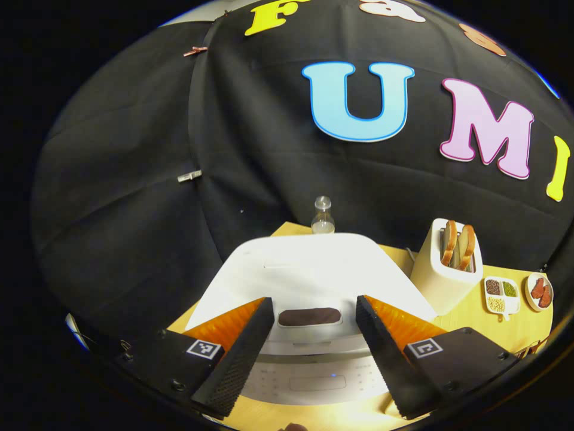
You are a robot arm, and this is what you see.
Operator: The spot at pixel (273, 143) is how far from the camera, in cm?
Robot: roughly 59.7 centimetres
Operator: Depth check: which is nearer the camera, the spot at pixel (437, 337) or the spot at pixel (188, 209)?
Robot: the spot at pixel (437, 337)
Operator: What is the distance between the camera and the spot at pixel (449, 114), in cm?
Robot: roughly 29.9 centimetres
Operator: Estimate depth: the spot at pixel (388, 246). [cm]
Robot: roughly 57.7 centimetres
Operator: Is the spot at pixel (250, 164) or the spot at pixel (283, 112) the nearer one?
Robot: the spot at pixel (283, 112)
